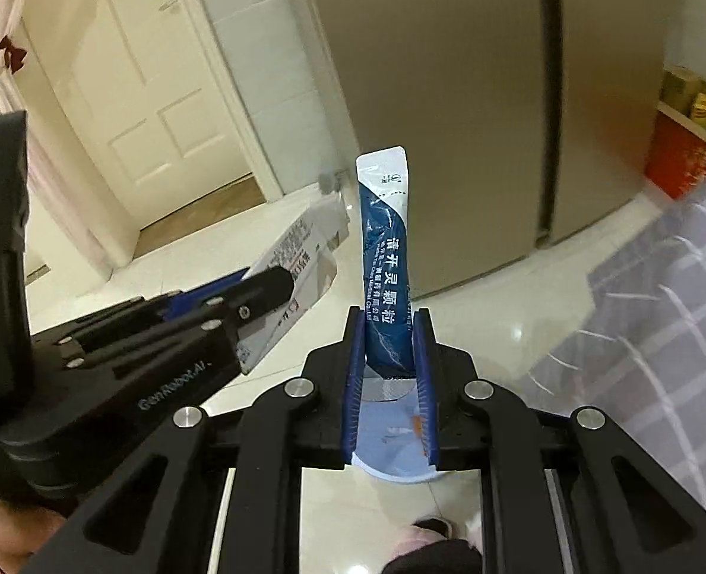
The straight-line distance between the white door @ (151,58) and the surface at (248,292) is 159.8 cm.
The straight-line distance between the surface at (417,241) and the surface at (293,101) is 80.8 cm.
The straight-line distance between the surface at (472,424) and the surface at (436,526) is 76.1 cm.
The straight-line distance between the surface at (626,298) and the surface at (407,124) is 50.4 cm.
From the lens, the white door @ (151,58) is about 115.3 cm away.
